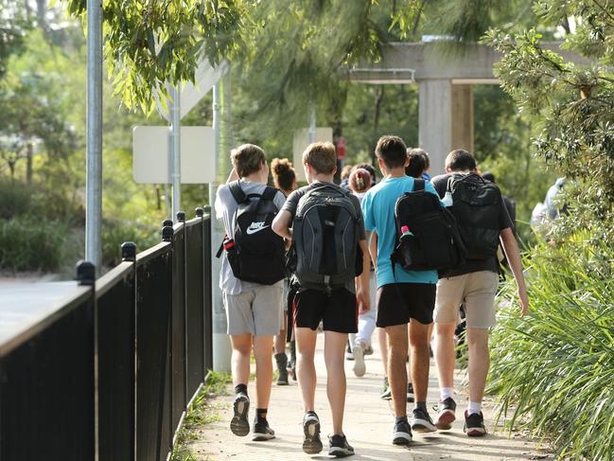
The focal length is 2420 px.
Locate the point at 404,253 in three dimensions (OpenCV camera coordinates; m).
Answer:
(0.58, 0.14, 14.53)

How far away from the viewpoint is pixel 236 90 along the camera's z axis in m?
34.8

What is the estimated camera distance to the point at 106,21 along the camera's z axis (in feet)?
51.9

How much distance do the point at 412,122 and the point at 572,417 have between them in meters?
45.3

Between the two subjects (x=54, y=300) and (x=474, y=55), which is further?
(x=474, y=55)

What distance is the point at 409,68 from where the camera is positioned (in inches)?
1388

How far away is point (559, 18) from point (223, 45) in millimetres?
2632

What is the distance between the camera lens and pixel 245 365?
51.1 ft

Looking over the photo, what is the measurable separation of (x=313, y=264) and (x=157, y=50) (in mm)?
4455

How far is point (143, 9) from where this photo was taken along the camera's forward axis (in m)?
16.0

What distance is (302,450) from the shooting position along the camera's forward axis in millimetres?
14844

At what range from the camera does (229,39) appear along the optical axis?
55.7 ft

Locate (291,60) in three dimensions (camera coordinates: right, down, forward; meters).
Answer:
(-0.14, -1.53, 21.75)

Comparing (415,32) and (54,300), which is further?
(415,32)

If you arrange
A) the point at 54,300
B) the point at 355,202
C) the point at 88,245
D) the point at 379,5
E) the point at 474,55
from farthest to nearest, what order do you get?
the point at 474,55 > the point at 379,5 > the point at 355,202 > the point at 88,245 > the point at 54,300

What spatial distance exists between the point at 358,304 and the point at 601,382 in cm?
200

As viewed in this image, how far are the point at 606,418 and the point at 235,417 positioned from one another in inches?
132

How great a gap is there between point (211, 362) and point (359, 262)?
7.72 metres

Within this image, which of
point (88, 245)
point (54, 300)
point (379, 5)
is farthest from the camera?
point (379, 5)

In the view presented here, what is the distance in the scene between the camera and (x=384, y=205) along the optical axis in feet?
49.3

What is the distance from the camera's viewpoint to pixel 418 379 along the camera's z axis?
15.4m

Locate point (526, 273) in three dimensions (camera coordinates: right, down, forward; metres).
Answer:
(1.85, 0.36, 20.44)
